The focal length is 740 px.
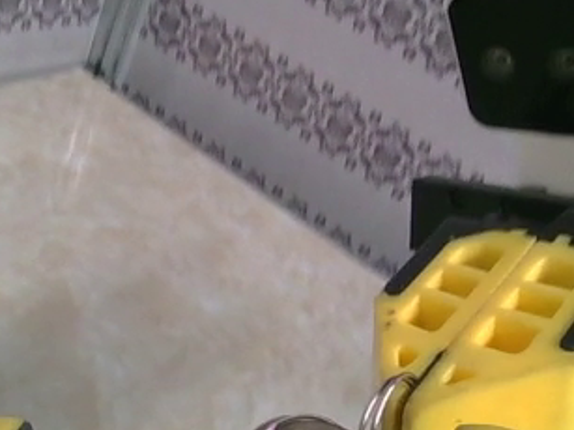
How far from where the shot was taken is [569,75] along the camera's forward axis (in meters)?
0.186

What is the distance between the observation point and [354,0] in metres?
0.741

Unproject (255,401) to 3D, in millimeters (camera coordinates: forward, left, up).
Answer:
(510, 22, -128)

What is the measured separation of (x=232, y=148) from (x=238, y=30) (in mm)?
135

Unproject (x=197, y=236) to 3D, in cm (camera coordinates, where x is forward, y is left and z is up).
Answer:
(64.1, 7.9, -1.9)

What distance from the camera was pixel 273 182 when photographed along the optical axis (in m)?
0.842

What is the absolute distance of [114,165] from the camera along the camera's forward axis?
2.230ft

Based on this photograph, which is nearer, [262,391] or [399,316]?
[399,316]

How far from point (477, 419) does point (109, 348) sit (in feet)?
1.243

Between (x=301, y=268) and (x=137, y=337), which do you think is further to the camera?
(x=301, y=268)

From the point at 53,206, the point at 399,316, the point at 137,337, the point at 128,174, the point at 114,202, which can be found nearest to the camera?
the point at 399,316

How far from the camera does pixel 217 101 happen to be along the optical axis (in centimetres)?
84.9

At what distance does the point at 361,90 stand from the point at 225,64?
0.544 feet

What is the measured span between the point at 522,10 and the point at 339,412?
1.321 feet

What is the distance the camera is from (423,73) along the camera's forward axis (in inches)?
28.73

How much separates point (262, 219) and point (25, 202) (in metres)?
0.229

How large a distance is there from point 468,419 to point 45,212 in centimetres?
49.0

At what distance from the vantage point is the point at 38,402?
43.2cm

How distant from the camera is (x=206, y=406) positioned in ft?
1.597

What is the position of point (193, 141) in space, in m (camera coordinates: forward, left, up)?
(0.880, 0.113, 0.089)

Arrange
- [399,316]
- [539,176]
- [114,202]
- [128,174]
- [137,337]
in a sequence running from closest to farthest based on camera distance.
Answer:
[399,316] < [539,176] < [137,337] < [114,202] < [128,174]

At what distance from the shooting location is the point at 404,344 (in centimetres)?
16.5
